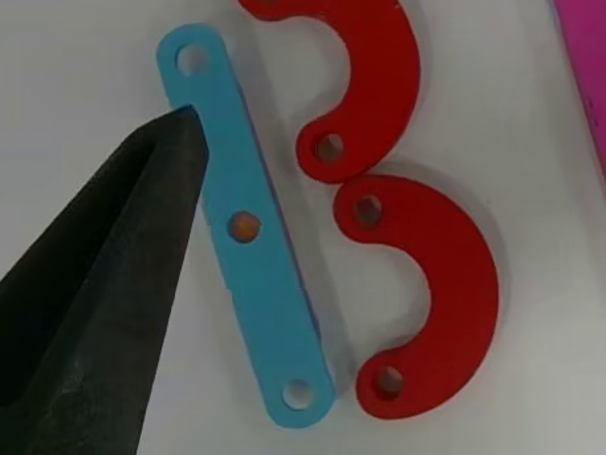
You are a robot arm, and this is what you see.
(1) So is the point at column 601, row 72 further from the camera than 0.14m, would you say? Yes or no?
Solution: yes
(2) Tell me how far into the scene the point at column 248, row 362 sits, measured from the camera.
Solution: 0.270m
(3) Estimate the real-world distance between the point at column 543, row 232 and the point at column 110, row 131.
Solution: 0.135m
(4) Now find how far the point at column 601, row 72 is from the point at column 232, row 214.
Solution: 0.115m
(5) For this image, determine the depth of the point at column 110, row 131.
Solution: 0.275m
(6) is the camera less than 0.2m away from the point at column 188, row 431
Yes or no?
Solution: no
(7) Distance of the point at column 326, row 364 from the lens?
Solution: 0.255m
